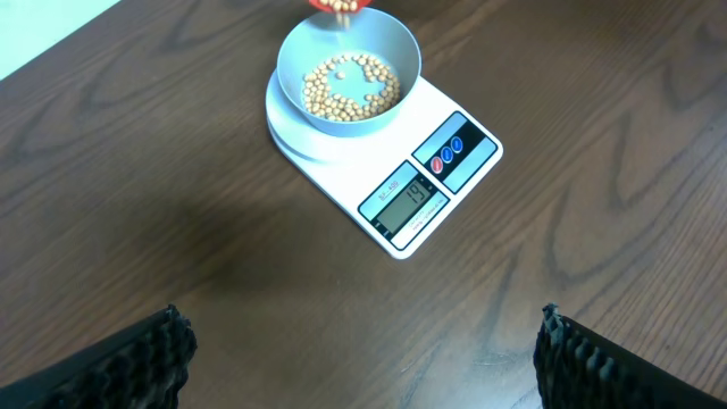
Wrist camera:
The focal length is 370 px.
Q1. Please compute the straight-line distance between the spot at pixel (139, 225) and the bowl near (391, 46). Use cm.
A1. roughly 29.4 cm

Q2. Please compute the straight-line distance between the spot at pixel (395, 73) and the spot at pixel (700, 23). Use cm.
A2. roughly 36.9 cm

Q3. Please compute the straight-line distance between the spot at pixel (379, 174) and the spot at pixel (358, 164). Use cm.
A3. roughly 2.2 cm

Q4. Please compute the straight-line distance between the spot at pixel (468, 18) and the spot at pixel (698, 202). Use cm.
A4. roughly 30.2 cm

